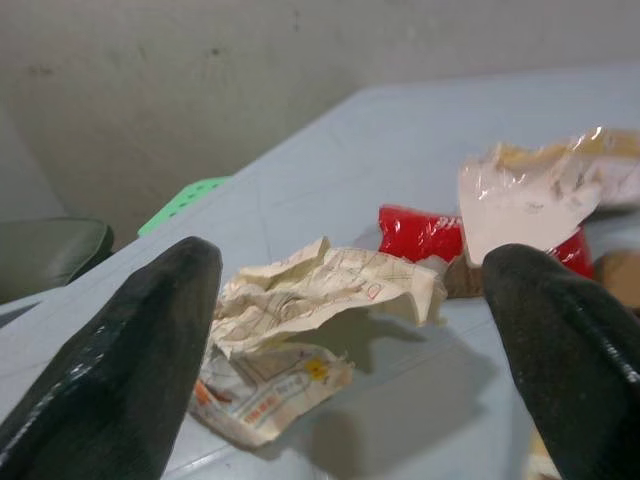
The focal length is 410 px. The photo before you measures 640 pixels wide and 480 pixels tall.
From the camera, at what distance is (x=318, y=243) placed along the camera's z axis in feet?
0.84

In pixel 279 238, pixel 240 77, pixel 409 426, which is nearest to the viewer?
pixel 409 426

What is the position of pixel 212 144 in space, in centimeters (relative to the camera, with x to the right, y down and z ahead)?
(-26.5, -22.8, 102.4)

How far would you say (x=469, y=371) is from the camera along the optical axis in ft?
0.62

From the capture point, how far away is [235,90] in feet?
3.02

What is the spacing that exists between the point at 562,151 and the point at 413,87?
1.989 ft

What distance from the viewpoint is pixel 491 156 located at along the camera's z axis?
0.897 feet

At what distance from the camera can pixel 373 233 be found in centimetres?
31.6

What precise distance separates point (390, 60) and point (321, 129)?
29.4 cm

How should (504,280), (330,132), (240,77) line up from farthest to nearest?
(240,77)
(330,132)
(504,280)

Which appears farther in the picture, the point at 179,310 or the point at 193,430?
the point at 193,430

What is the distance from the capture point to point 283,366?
181mm

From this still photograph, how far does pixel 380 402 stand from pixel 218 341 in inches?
3.22

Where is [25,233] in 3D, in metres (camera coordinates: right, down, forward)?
(-0.675, -0.003, 0.940)

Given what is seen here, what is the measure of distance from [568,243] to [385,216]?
0.10 meters

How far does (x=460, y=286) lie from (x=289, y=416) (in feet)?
0.39

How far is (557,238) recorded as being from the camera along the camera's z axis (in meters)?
0.21

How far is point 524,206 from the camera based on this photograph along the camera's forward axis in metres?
0.24

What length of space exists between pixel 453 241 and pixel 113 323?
8.05 inches

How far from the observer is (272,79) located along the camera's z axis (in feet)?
2.89

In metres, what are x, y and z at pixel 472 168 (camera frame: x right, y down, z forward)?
(0.102, -0.044, 0.268)

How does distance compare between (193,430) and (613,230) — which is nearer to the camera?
(193,430)

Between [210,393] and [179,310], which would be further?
[210,393]
